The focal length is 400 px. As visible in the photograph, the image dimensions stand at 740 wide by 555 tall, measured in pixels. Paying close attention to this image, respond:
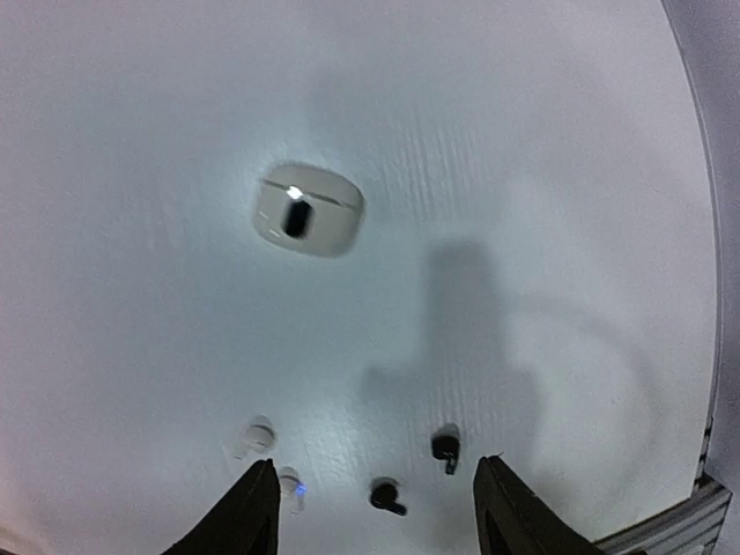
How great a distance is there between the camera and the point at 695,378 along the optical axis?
0.233 m

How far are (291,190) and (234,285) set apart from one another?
0.066 metres

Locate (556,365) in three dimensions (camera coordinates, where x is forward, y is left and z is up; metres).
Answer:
(0.227, -0.117, -0.057)

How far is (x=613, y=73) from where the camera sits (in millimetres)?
210

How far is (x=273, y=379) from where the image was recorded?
22.3cm

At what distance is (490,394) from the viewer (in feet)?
0.746

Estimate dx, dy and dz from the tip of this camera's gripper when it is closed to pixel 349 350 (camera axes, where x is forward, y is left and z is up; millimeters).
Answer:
(129, 14, 10)

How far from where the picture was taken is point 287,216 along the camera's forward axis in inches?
7.57

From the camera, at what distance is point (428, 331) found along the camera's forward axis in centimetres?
22.3

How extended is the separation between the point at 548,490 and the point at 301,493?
175 millimetres

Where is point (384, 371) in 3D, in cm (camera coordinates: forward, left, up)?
(22.4, -0.7, -5.5)

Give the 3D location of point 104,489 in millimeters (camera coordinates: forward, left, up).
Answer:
(230, 211, -169)

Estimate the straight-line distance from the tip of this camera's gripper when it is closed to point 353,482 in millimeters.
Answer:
160

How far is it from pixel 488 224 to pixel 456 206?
0.071 ft

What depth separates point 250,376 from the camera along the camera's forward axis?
0.223 meters

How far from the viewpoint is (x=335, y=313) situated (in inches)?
8.68

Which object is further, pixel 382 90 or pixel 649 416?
pixel 649 416

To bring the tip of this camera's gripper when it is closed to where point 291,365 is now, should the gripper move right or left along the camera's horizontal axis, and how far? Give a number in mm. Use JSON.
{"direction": "left", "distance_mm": 48}

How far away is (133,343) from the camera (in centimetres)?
22.0

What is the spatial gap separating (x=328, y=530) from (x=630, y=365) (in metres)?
0.239

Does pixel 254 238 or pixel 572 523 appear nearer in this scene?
pixel 254 238

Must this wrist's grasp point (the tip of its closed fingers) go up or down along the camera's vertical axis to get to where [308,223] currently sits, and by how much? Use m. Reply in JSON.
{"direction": "up", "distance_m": 0.078}

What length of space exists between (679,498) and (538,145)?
339 mm

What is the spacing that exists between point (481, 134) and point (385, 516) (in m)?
0.252

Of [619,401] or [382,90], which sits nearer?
[382,90]
